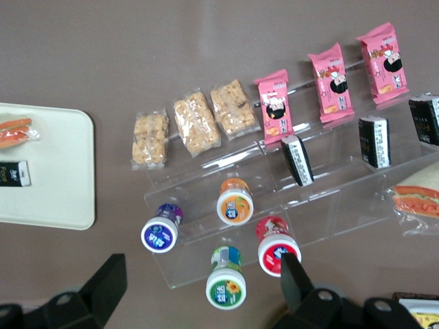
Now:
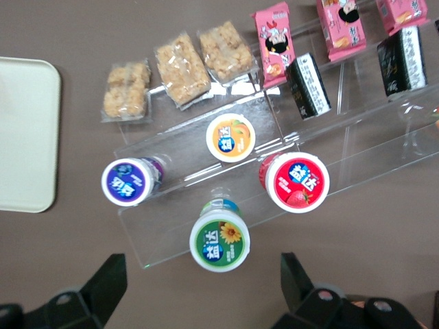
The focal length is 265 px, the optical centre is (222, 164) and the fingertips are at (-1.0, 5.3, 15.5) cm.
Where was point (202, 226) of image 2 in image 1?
[214, 283]
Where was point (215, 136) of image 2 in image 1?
[223, 207]
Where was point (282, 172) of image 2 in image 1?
[269, 251]
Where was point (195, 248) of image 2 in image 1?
[209, 295]
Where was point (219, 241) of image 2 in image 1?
[225, 292]
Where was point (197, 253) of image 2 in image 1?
[210, 298]
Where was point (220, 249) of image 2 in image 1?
[226, 296]
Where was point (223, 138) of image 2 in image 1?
[229, 209]
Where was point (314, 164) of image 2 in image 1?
[291, 247]
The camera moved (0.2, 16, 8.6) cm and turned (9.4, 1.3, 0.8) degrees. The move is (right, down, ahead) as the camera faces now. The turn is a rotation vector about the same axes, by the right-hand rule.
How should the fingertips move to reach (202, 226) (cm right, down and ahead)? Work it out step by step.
Match in image 1: (214, 283)
Lens distortion: small
Corrected for the turn = (214, 283) rotated by (-9.4, -1.3, -0.8) degrees = (209, 340)
Shift in y = 340 - 226 = 114 px
Pixels from centre = 340 - 164 = 176 px
Depth = (focal length × move down - pixels from centre × move ahead) / shift = (265 × 16 - 176 × 8.6) / 114 = (4240 - 1513.6) / 114 = 2726.4 / 114 = 23.9 cm
Right of the camera = (x - centre x) × depth / focal length = (202 - 222) × 23.9 / 265 = -1.8 cm
Down from the camera = (y - centre y) × depth / focal length = (226 - 164) × 23.9 / 265 = 5.6 cm
Offset = (right, down, depth) - fingertips = (-1.8, 5.6, 23.9) - (-1.0, 5.3, 15.5) = (-0.8, 0.3, 8.4) cm
Between the fingers? no
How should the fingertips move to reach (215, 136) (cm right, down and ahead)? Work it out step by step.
Match in image 1: (223, 207)
Lens distortion: small
Corrected for the turn = (223, 207) rotated by (-9.4, -1.3, -0.8) degrees = (218, 253)
Shift in y = 253 - 136 = 117 px
Pixels from centre = 253 - 164 = 89 px
Depth = (focal length × move down - pixels from centre × move ahead) / shift = (265 × 16 - 89 × 8.6) / 117 = (4240 - 765.4) / 117 = 3474.6 / 117 = 29.7 cm
Right of the camera = (x - centre x) × depth / focal length = (215 - 222) × 29.7 / 265 = -0.8 cm
Down from the camera = (y - centre y) × depth / focal length = (136 - 164) × 29.7 / 265 = -3.1 cm
Offset = (right, down, depth) - fingertips = (-0.8, -3.1, 29.7) - (-1.0, 5.3, 15.5) = (0.2, -8.4, 14.2) cm
Between the fingers? no
